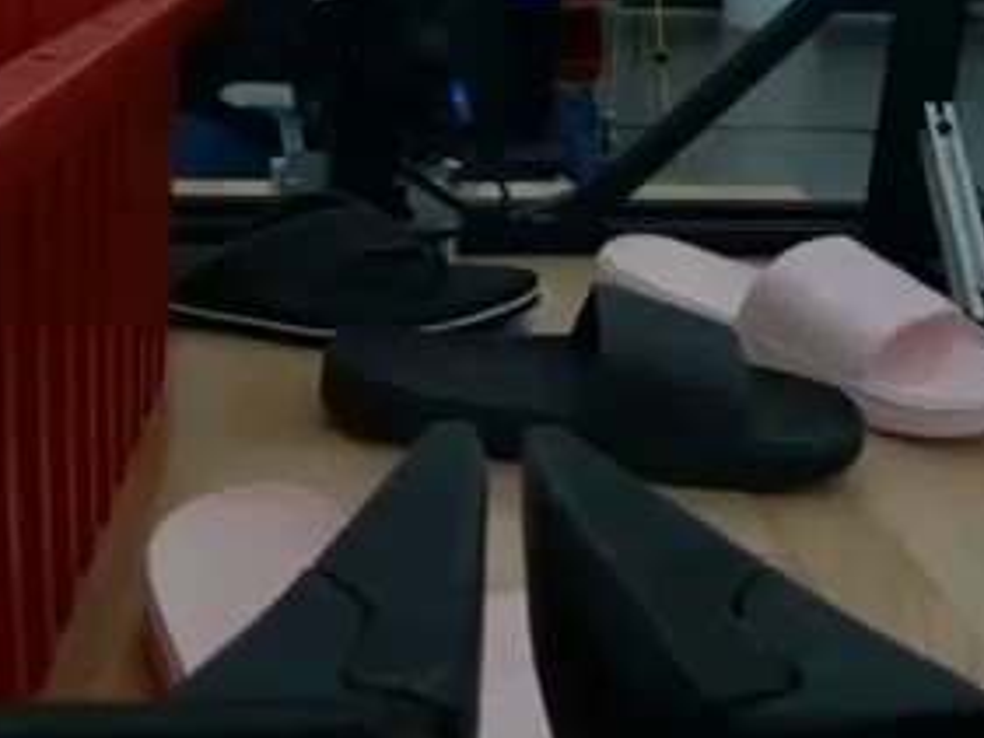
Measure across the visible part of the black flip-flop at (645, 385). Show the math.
True size ~ 23.9 cm
Edge pixels: (334, 339), (860, 418)
Size in the image = sqrt((860 - 334)**2 + (418 - 339)**2) = 532 px
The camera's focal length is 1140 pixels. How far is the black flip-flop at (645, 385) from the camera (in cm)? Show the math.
Distance = focal length * true size / size in the image = 1140 * 23.9 / 532 = 51.2 cm
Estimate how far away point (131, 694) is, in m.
0.35
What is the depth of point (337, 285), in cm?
62.7
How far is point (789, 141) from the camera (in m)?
4.28
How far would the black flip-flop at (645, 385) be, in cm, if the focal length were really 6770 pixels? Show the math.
Distance = focal length * true size / size in the image = 6770 * 23.9 / 532 = 304.1 cm
